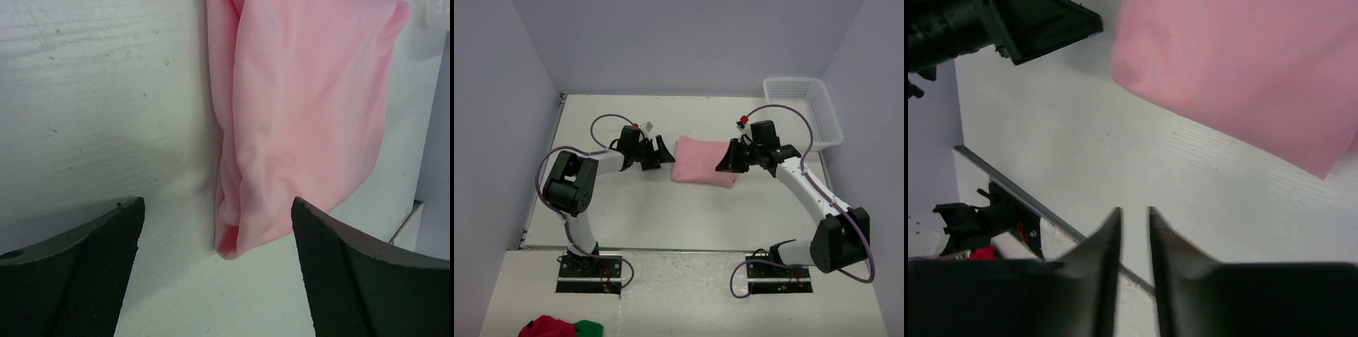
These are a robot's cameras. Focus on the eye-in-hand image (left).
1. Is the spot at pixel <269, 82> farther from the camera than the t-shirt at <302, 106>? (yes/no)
no
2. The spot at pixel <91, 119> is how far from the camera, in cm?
12.3 cm
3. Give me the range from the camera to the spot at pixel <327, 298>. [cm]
9.8 cm
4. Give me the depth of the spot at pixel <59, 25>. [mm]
107 mm
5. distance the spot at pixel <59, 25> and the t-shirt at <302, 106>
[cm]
14.6 cm
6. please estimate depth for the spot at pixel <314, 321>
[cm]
11.1 cm
